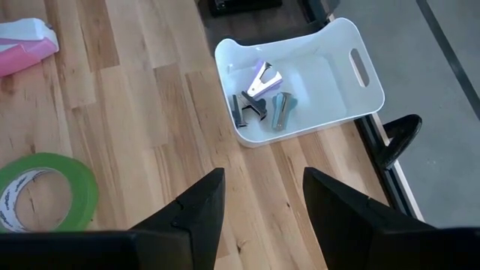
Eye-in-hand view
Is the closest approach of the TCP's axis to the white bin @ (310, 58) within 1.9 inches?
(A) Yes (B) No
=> (B)
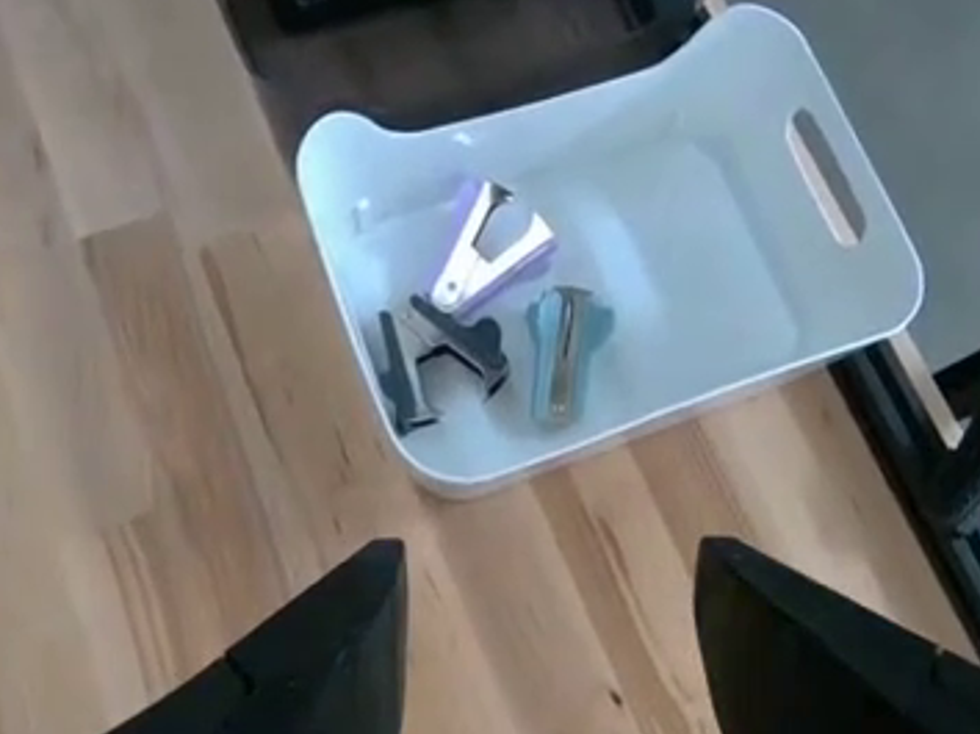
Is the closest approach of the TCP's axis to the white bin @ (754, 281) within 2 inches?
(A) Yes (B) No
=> (B)
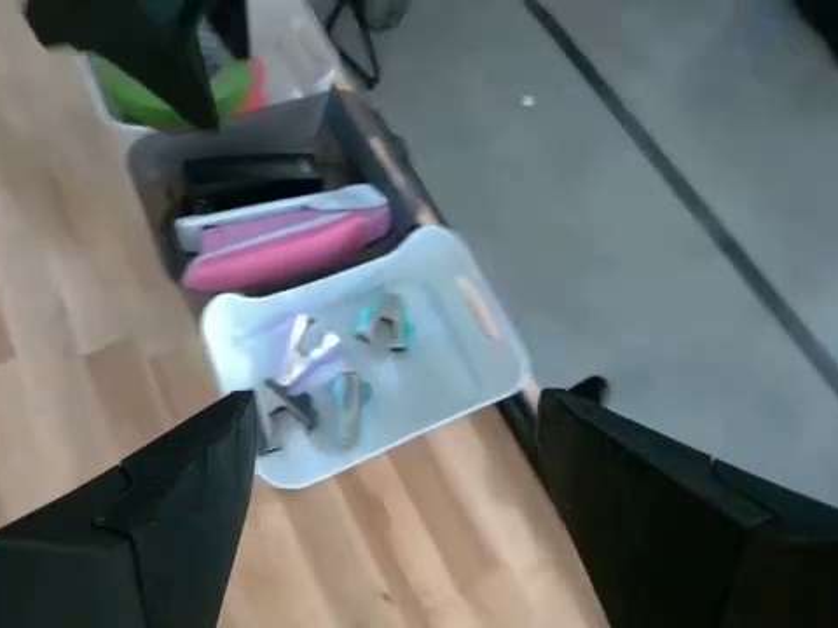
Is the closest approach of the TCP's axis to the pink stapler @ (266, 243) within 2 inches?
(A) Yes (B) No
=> (B)
